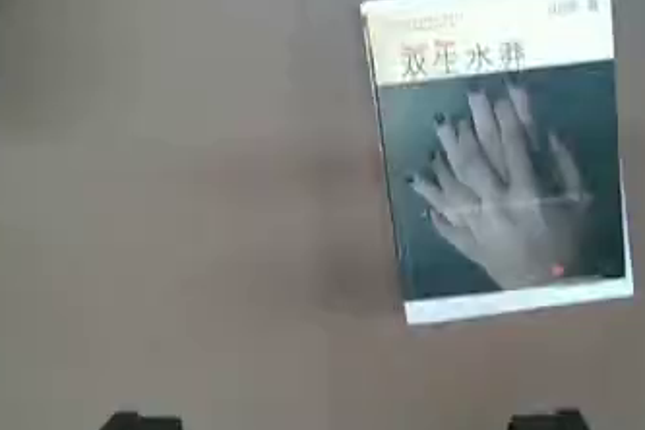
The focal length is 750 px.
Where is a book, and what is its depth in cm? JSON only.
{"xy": [494, 76], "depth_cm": 52.2}
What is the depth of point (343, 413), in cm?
62.8
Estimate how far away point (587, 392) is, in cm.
62.4
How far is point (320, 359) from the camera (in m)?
0.618
